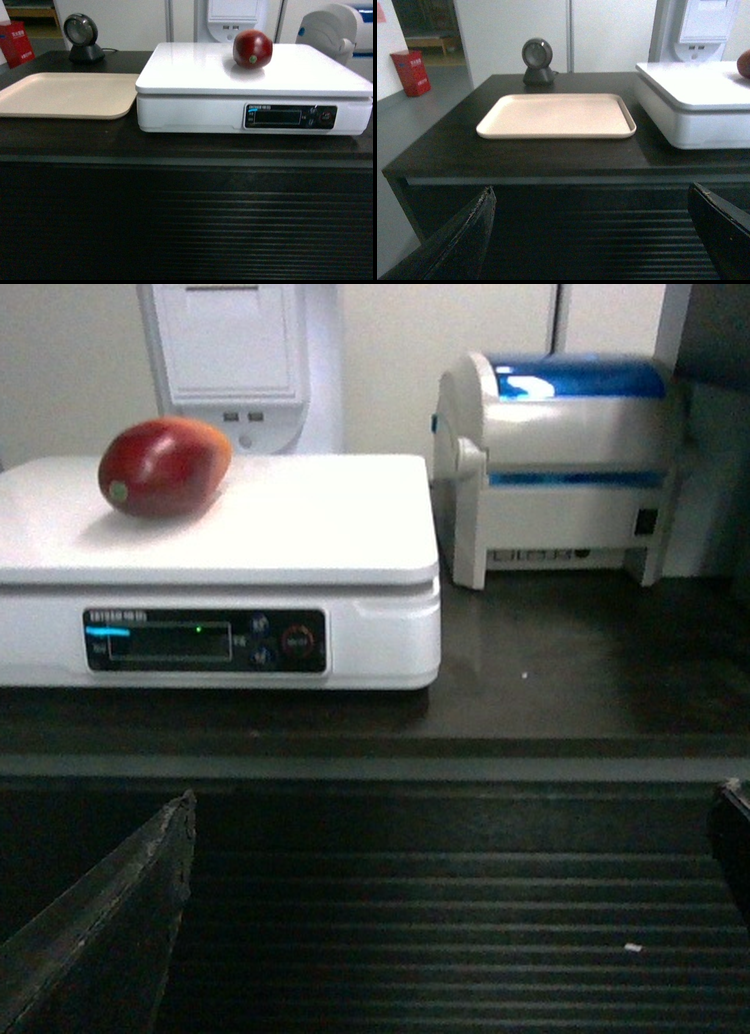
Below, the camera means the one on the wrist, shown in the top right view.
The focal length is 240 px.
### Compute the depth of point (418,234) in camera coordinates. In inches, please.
16.4 inches

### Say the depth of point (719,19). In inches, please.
21.8 inches

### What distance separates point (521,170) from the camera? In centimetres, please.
35.1 centimetres

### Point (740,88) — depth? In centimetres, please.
37.6 centimetres

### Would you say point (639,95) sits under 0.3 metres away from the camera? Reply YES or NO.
NO

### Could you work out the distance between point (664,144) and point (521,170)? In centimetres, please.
24.0 centimetres

